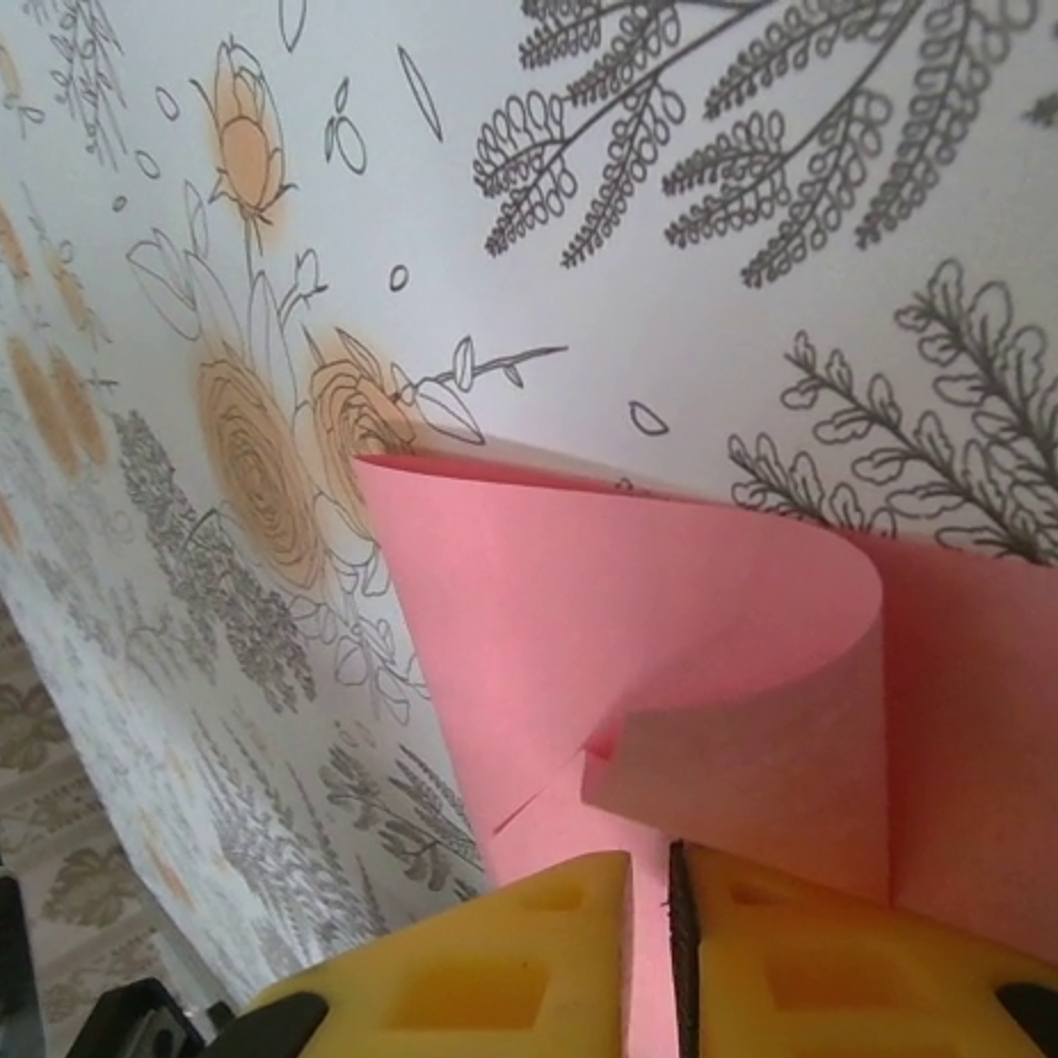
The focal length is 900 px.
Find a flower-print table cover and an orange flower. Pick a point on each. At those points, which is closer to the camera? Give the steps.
Flower-print table cover: pixel (986, 275), depth: about 5.0 cm
Orange flower: pixel (259, 469), depth: about 14.2 cm
Depths: 5.0 < 14.2
Closer to the camera: flower-print table cover
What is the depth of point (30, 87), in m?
0.151
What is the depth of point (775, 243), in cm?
5.9
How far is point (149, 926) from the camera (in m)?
0.706
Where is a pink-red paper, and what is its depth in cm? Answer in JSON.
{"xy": [1024, 755], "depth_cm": 5.9}
